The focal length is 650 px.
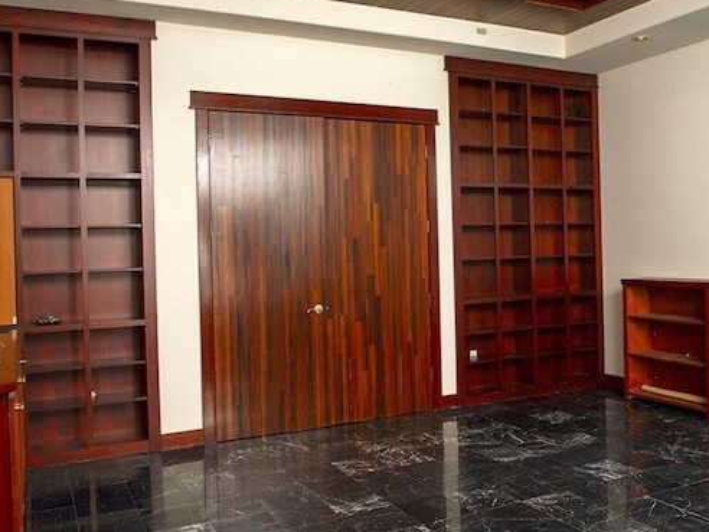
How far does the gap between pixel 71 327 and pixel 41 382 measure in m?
0.47

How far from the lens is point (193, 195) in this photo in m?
4.64

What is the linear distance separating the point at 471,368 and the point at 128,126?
3.55 m

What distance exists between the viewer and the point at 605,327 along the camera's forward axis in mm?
6385

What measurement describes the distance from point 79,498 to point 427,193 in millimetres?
3402

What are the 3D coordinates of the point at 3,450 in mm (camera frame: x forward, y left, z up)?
(2387, 1280, -672)

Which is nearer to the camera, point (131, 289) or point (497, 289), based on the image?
point (131, 289)

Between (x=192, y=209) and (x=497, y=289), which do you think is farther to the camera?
(x=497, y=289)

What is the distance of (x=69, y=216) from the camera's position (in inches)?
176

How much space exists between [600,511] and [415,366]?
223cm

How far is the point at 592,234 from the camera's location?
21.0 feet

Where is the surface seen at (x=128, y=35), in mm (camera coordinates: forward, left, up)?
(4398, 1544, 1578)

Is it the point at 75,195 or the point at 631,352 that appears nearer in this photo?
the point at 75,195

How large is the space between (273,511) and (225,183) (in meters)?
2.32

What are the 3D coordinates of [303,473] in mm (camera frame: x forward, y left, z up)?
(4069, 316, -1275)

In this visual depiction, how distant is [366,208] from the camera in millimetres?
5232

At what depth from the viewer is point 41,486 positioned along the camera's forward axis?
12.8 feet

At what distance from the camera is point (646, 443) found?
453 centimetres

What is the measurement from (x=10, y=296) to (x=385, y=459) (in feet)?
8.58

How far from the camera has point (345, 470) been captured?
4.10 meters

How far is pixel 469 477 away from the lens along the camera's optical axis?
154 inches
